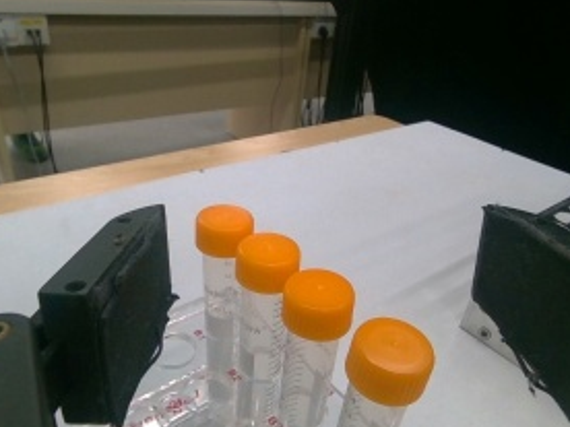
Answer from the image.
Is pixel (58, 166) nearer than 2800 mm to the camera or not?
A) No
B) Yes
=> B
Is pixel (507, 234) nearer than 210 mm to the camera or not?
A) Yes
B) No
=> A
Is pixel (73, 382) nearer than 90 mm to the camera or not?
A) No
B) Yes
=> B
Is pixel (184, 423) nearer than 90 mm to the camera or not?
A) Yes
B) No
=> B
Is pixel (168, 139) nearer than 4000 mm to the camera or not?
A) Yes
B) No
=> A
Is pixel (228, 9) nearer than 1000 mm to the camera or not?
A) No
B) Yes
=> A
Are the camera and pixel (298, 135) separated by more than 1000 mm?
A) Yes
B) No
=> B
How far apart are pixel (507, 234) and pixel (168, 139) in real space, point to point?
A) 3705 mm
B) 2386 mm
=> B
